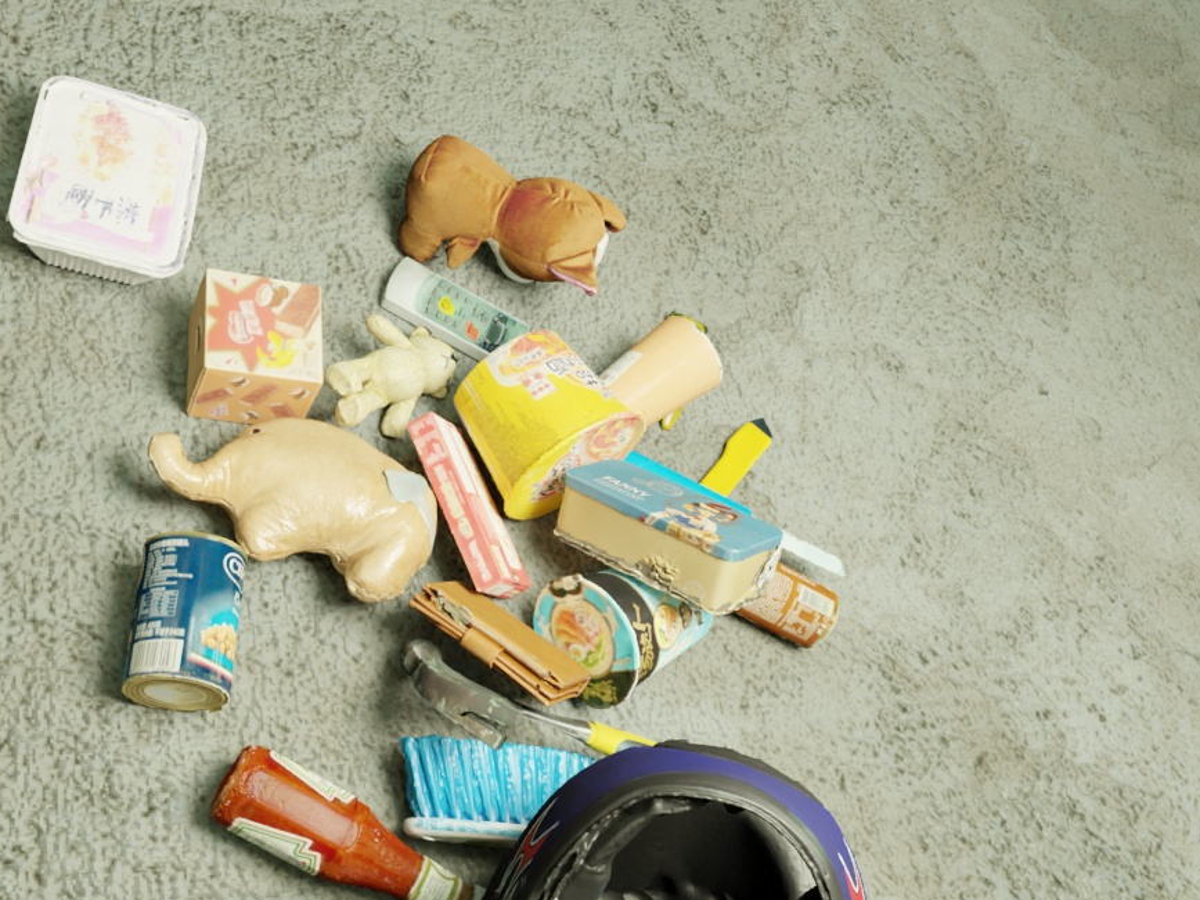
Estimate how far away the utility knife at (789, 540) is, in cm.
113.9
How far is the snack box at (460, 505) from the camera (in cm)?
103.3
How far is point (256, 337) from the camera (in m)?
0.976
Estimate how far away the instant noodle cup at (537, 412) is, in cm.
106.5
